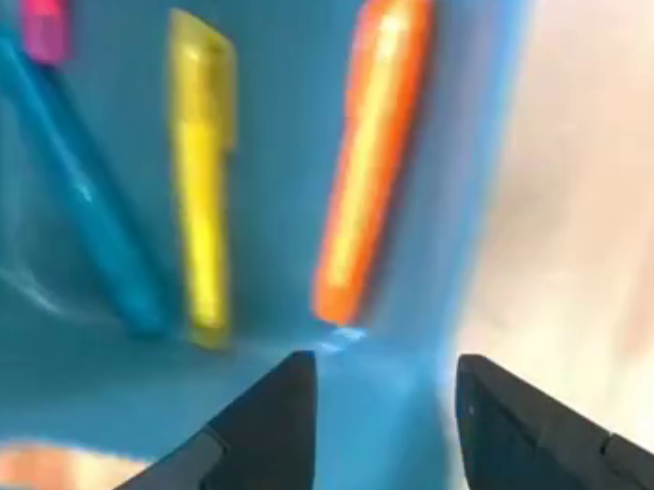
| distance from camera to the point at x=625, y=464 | 2.6 inches. |
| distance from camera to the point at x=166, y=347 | 6.9 inches. |
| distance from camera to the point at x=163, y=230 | 6.8 inches. |
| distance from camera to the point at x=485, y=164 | 6.4 inches. |
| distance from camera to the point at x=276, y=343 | 7.0 inches. |
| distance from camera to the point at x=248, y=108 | 6.5 inches. |
